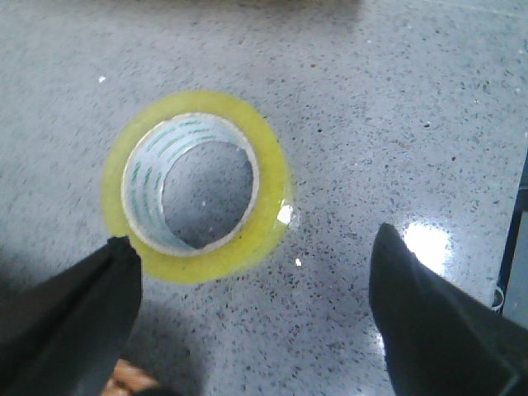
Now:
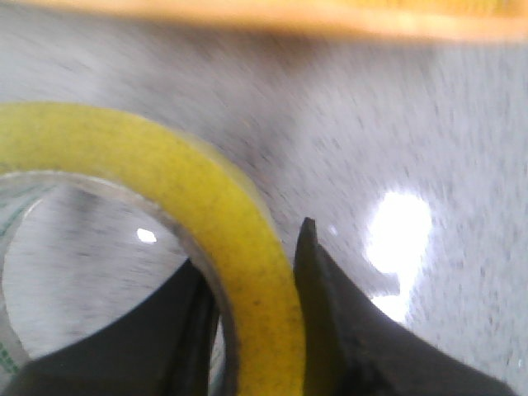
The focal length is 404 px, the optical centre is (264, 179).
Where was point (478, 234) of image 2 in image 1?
[384, 143]
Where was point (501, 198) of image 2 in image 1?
[401, 116]
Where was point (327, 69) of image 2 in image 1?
[279, 31]
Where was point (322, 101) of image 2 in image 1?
[276, 54]
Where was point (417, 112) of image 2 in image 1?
[342, 58]
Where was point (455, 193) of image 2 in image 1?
[368, 114]
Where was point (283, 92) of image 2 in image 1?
[248, 48]
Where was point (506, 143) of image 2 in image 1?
[406, 77]
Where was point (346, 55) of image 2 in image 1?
[293, 21]
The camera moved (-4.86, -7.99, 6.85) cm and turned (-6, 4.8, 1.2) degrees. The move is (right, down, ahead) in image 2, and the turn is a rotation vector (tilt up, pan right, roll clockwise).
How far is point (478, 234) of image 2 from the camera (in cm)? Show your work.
In image 1: (384, 143)
Lens distortion: small
Corrected for the turn = (384, 143) rotated by (6, -4.8, -1.2) degrees = (348, 99)
Disparity in y = 99 - 234 = -135 px
Pixels from centre = 99 - 179 = -80 px
Depth = (focal length * move down - pixels from centre * move ahead) / disparity = (404 * (-7.99) - (-80) * 6.85) / (-135) = (-3227.96 - (-548)) / (-135) = -2679.96 / (-135) = 19.9 cm
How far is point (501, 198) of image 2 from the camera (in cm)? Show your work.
In image 1: (401, 116)
Lens distortion: small
Corrected for the turn = (401, 116) rotated by (6, -4.8, -1.2) degrees = (365, 71)
Disparity in x = 365 - 501 = -136 px
Pixels from centre = 365 - 264 = 101 px
Depth = (focal length * move right - pixels from centre * move ahead) / disparity = (404 * (-4.86) - 101 * 6.85) / (-136) = (-1963.44 - 691.85) / (-136) = -2655.29 / (-136) = 19.5 cm
